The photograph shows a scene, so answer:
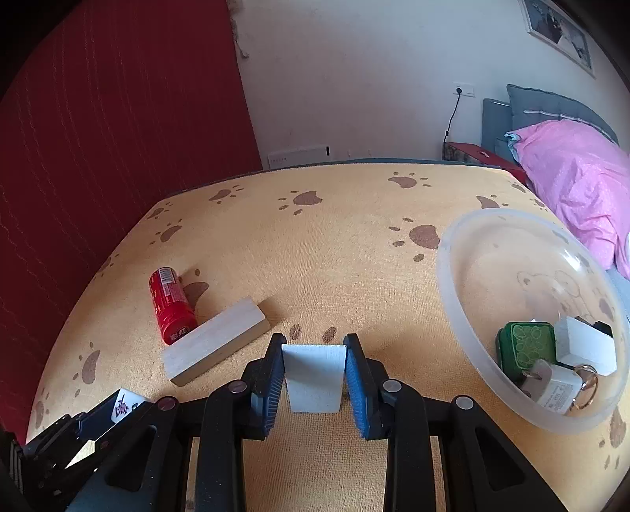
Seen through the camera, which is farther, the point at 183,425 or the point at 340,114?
the point at 340,114

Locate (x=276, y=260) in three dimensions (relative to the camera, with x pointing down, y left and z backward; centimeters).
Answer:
(-1.7, 3.9, -23.4)

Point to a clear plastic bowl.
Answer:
(453, 284)

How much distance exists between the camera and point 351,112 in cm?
122.7

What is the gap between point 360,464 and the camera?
0.343 ft

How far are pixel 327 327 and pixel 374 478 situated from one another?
109 mm

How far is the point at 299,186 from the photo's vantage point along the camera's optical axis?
1.145 feet

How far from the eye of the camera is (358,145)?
1371mm

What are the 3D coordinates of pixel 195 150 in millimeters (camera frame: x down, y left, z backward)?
(-433, 412, -668)

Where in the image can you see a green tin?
[526, 345]

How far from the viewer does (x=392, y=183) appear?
1.047 feet

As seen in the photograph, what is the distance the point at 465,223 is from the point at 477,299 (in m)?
0.068

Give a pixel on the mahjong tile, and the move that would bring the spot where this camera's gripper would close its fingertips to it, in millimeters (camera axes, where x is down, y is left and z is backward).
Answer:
(127, 406), offset (48, 125, 23)

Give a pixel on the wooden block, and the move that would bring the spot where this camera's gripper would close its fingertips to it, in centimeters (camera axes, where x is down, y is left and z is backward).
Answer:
(215, 343), offset (1.0, 7.4, -3.0)

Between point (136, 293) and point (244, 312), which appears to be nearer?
point (244, 312)

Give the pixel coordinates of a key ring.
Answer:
[594,381]

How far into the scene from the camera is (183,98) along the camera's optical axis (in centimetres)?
56.0

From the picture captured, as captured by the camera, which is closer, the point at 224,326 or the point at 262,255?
the point at 224,326

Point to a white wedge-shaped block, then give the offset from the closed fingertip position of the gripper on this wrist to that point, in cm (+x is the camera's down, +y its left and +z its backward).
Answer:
[314,376], offset (1.3, 0.2, 1.3)

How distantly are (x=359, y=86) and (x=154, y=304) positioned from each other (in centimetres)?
153.8

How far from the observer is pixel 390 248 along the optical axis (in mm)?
223

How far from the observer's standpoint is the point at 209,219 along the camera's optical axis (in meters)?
0.326

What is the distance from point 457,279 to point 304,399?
6.18 inches
